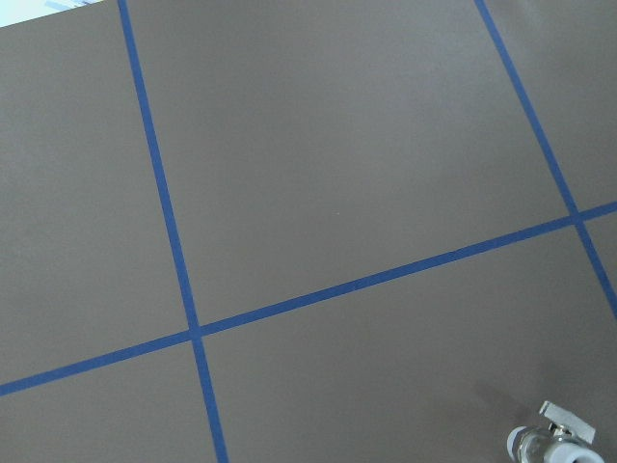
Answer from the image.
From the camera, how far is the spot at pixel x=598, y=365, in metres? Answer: 0.43 metres.
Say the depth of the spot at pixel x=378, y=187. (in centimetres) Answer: 47 centimetres.
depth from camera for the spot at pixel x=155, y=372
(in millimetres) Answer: 424 millimetres.
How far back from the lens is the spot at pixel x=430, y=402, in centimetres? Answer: 42 centimetres.
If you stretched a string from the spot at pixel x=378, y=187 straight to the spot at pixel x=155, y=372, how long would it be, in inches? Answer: 11 inches.
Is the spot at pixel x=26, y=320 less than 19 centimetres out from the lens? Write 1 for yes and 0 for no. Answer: 0
